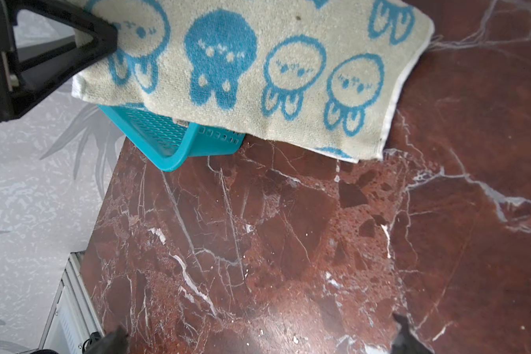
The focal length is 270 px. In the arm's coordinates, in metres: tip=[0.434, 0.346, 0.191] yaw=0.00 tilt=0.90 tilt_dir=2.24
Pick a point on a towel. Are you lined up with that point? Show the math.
Towel: pixel (263, 46)
Where the gripper would land if it went straight down: (378, 285)
Offset right in the image ≈ -0.034 m
Offset up in the image ≈ 0.162 m
Image right, in the arm's axes = (cos(yaw), sin(yaw)) = (cos(0.00), sin(0.00)) = (1.000, 0.000)
Image up, in the arm's axes = (-sin(yaw), cos(yaw)) = (0.000, 1.000)
Move = offset right × image right + offset up × image up = -0.034 × (1.000, 0.000) + 0.162 × (0.000, 1.000) = (-0.034, 0.162) m
Target = tip + move = (0.434, 0.346) + (-0.034, 0.162) = (0.400, 0.508) m
Distance to move = √((-0.034)² + 0.162²) = 0.166 m
Lined up (within 0.02 m)? 0.166 ≥ 0.02, so no
